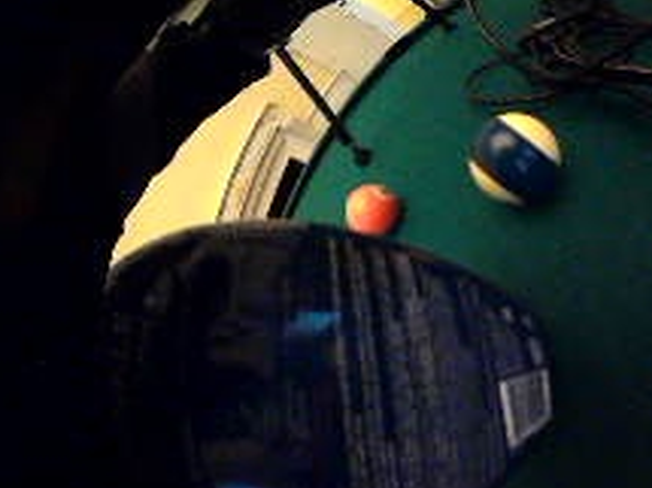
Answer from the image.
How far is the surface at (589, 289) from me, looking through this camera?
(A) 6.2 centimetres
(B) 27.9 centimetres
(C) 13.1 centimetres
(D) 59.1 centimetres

A

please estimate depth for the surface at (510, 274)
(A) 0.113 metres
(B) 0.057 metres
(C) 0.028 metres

A

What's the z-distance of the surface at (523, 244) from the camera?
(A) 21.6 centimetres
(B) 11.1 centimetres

B

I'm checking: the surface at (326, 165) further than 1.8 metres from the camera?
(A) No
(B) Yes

A

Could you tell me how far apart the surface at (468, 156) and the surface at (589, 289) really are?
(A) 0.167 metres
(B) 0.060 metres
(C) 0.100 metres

A

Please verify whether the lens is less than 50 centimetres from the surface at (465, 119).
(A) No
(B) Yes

B

